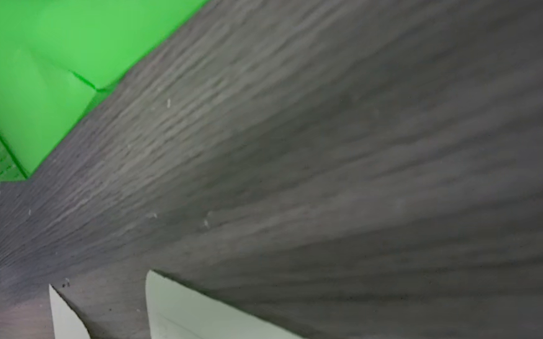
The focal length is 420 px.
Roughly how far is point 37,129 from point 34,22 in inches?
1.79

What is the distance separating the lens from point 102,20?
9.5 cm

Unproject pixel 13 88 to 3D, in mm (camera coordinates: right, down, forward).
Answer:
(-73, -23, 111)

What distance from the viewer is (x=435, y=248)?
70 mm

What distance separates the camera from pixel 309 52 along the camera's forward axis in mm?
81

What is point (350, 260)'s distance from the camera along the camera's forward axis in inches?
3.13

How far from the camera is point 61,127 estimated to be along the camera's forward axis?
13.2 cm

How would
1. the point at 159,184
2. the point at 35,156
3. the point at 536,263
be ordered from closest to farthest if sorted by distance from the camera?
the point at 536,263 → the point at 159,184 → the point at 35,156

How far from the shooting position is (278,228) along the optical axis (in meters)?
0.09

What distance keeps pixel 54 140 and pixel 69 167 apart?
0.03 meters

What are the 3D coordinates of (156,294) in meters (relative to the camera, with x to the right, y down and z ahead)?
(-0.036, 0.037, 0.126)

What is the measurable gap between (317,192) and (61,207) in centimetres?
13.7

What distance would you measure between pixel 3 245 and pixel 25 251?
0.201 ft

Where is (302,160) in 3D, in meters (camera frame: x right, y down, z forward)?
(0.005, -0.001, 0.084)

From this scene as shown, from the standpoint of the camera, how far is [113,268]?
0.476 ft

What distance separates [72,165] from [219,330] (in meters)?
0.10

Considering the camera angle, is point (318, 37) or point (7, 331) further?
point (7, 331)

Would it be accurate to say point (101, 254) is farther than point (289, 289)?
Yes

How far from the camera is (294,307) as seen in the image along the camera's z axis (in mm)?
89

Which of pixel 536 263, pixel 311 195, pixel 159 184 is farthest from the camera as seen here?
pixel 159 184

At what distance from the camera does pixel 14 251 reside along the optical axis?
0.24 m

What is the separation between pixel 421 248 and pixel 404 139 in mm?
16

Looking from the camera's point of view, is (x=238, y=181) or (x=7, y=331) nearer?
(x=238, y=181)
